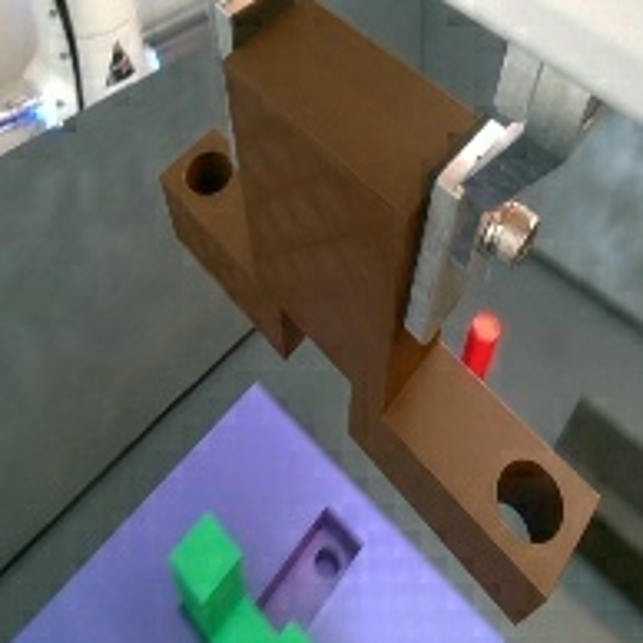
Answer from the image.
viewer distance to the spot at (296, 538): 36.3 cm.
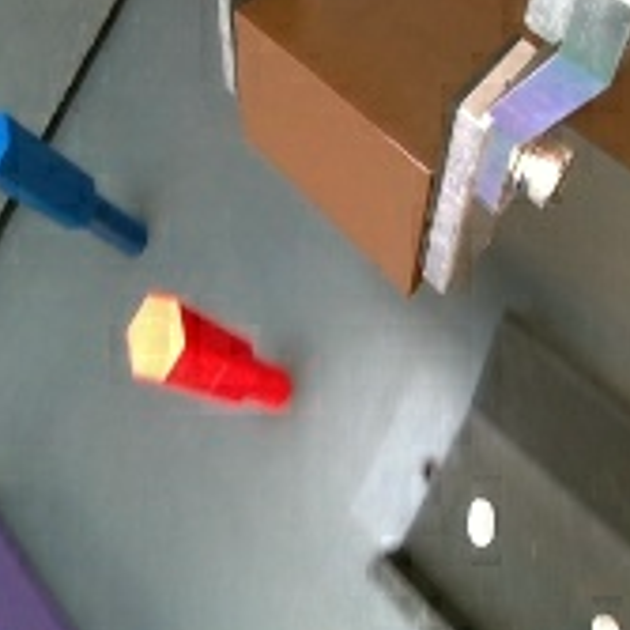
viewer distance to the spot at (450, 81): 13.6 cm.
